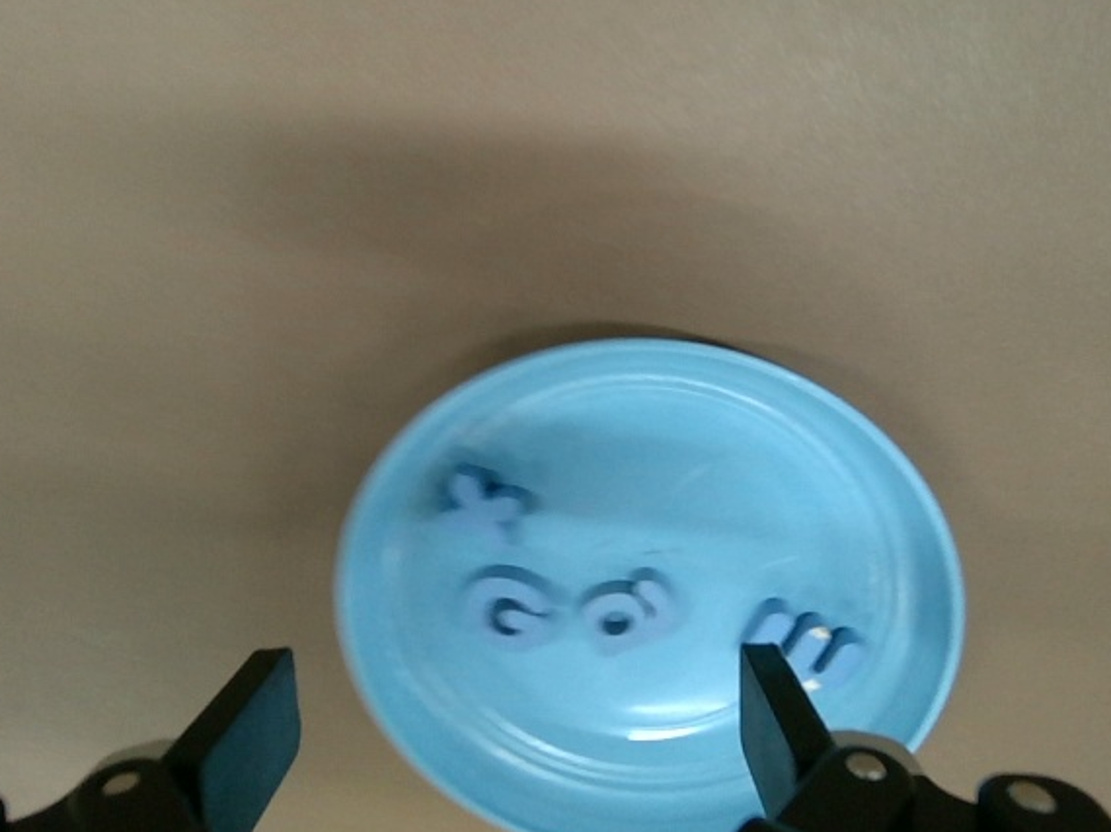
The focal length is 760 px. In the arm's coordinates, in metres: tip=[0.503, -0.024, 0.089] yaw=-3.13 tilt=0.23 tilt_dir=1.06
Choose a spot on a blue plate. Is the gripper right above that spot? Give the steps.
Blue plate: pixel (609, 513)
Spot straight below the gripper: (563, 480)
Offset right in the picture ~ 0.015 m
Offset up in the picture ~ -0.011 m
Picture right, in the arm's axes = (cos(yaw), sin(yaw)) = (cos(-3.13), sin(-3.13)) = (-1.000, -0.012)
Picture up, in the arm's axes = (-sin(yaw), cos(yaw)) = (0.012, -1.000)
Move = offset right * picture right + offset up * picture up = 0.015 * (-1.000, -0.012) + (-0.011) * (0.012, -1.000) = (-0.015, 0.011) m
Target = tip + move = (0.503, -0.024) + (-0.015, 0.011) = (0.488, -0.013) m
Length of the move = sqrt((-0.015)**2 + 0.011**2) = 0.019 m
Lined up (within 0.02 m)? 0.019 < 0.02, so yes
